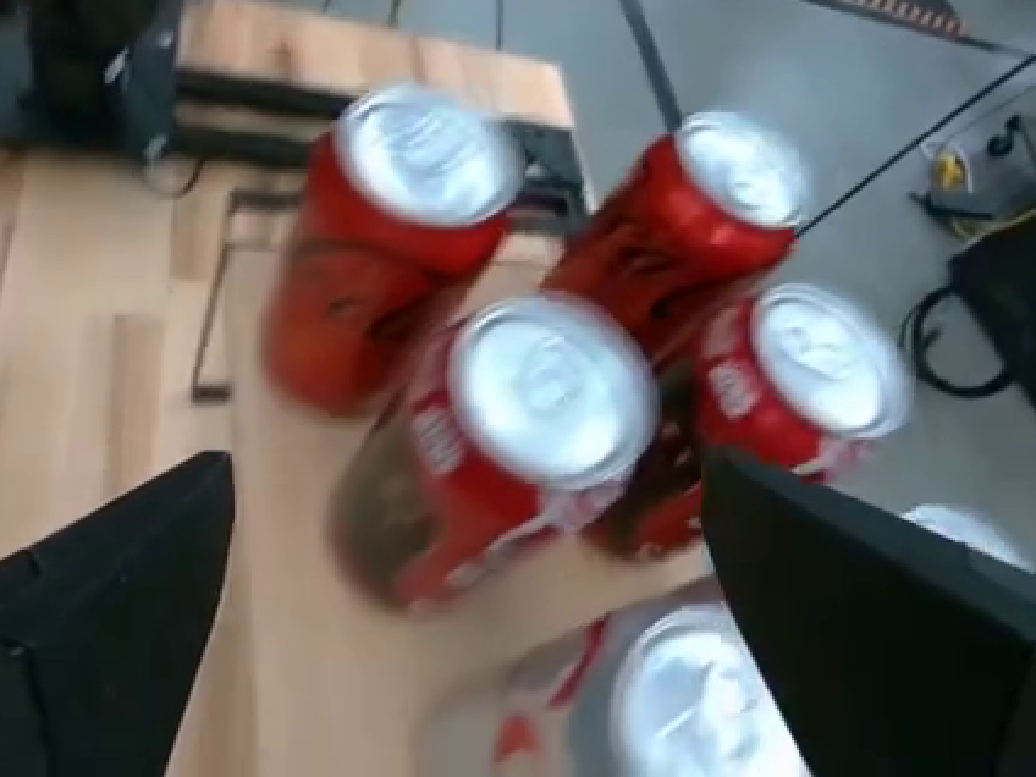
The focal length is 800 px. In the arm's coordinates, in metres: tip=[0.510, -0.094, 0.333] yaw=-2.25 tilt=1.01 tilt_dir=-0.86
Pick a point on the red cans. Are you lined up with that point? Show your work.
Red cans: at (543, 387)
Spot straight below the gripper: (270, 722)
Offset right in the picture ~ 0.043 m
Offset up in the picture ~ 0.059 m
Picture right, in the arm's axes = (cos(yaw), sin(yaw)) = (cos(-2.25), sin(-2.25)) = (-0.628, -0.778)
Picture up, in the arm's axes = (-sin(yaw), cos(yaw)) = (0.778, -0.628)
Move = offset right * picture right + offset up * picture up = 0.043 * (-0.628, -0.778) + 0.059 * (0.778, -0.628) = (0.019, -0.071) m
Goal = tip + move = (0.510, -0.094) + (0.019, -0.071) = (0.529, -0.165) m
Distance to move = sqrt(0.019**2 + (-0.071)**2) = 0.073 m
Lined up (within 0.02 m)? 0.073 >= 0.02, so no
